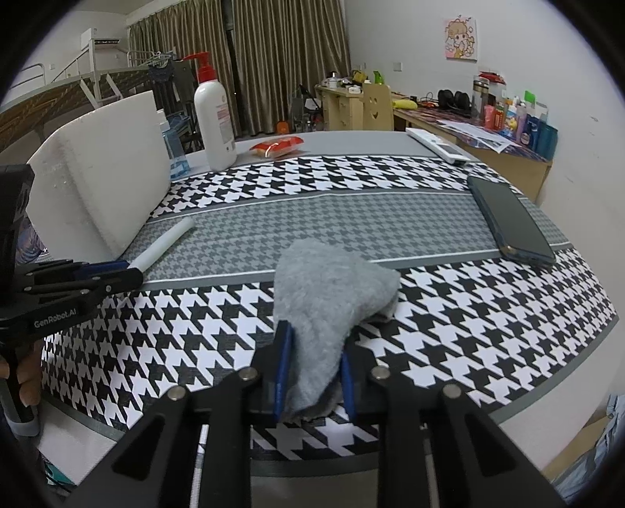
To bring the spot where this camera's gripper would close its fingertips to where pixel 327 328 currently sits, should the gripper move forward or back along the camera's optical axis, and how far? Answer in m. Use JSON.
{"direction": "back", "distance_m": 0.033}

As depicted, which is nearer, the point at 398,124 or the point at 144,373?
the point at 144,373

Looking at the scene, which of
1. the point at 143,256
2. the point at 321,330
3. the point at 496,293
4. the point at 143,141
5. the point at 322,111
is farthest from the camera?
the point at 322,111

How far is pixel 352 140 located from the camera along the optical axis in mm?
396

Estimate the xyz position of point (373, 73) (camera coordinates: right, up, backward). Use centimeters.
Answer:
(67.3, 215.6, -197.0)

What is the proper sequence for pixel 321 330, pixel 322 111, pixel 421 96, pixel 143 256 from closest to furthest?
pixel 321 330 → pixel 143 256 → pixel 421 96 → pixel 322 111

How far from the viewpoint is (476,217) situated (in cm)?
21.2

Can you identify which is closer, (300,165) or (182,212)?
(182,212)

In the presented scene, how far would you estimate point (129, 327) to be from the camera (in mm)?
140

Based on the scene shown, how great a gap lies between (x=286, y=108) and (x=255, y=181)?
3589 millimetres

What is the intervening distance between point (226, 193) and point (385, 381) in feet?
0.890

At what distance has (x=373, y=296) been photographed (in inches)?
4.43

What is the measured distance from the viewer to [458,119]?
0.706m

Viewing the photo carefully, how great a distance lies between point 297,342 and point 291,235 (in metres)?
0.117

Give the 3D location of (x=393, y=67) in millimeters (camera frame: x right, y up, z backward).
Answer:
(739, 1816, -1529)

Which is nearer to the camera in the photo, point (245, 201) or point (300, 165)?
point (245, 201)

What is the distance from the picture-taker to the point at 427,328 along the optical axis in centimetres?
13.1

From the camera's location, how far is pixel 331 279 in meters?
0.118

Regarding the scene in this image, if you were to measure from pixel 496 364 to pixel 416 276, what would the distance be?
8.5 cm

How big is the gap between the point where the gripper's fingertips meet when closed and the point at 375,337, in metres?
0.035

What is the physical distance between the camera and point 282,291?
13.0 cm

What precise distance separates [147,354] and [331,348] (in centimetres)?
12.6

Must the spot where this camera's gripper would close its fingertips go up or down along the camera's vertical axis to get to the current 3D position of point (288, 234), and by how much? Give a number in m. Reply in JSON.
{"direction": "up", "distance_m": 0.063}

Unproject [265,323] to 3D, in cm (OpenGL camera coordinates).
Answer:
(-2.9, -3.5, -14.2)

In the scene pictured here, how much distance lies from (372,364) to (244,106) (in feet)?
12.787

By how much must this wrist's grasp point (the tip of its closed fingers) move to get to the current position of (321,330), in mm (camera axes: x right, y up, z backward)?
(2, 10, 33)

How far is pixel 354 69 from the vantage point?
2.455 meters
